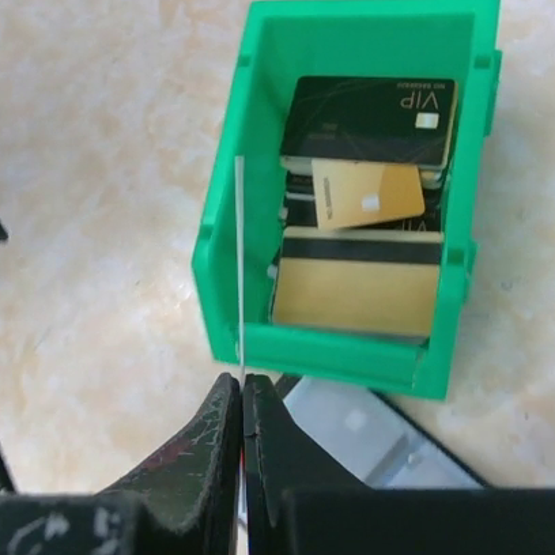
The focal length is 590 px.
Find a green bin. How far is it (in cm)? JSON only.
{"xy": [396, 36], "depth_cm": 28.5}
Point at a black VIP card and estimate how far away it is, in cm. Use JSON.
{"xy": [376, 120], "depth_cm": 31.4}
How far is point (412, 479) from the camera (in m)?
0.290
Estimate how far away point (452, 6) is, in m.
0.264
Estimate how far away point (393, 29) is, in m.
0.281
